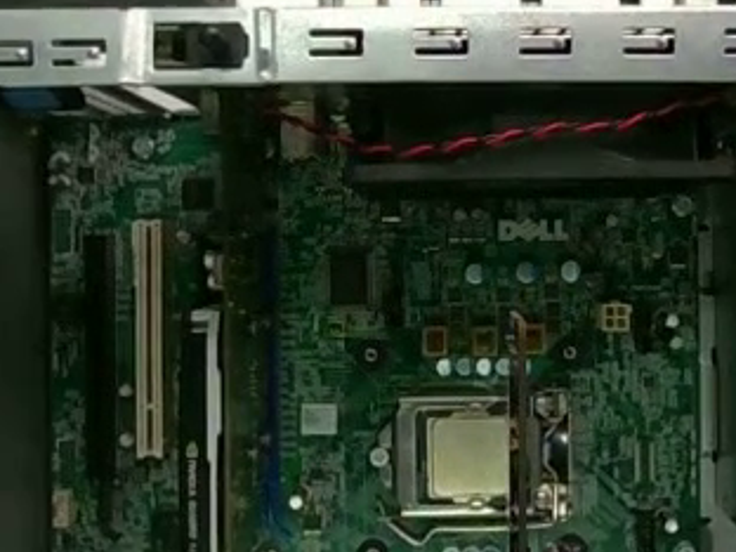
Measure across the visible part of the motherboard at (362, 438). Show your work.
Physical span: about 24.1 cm
Edges: (53, 435), (697, 442)
Span in pixels = sqrt((697 - 53)^2 + (442 - 435)^2) = 644 px
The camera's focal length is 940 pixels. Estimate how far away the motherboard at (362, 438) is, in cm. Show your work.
Distance from the camera = focal length * physical span / span in pixels = 940 * 24.1 / 644 = 35.2 cm
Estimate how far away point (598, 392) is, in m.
0.354
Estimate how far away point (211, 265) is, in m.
0.286
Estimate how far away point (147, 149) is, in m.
0.347
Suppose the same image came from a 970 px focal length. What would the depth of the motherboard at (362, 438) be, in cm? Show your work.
Distance from the camera = focal length * physical span / span in pixels = 970 * 24.1 / 644 = 36.3 cm
